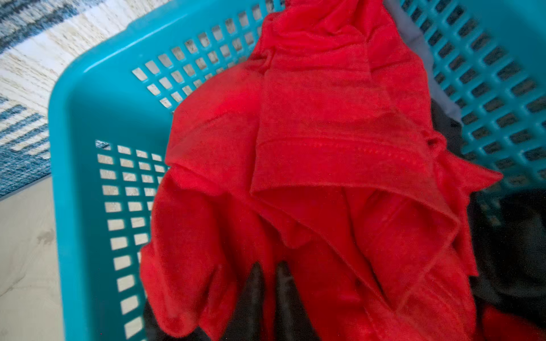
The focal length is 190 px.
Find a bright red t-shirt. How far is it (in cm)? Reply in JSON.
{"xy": [325, 133], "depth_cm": 9.6}
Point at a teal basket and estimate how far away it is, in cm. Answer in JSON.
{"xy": [88, 118], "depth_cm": 12.8}
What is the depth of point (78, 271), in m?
0.09
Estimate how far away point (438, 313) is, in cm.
8.6
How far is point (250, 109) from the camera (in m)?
0.11
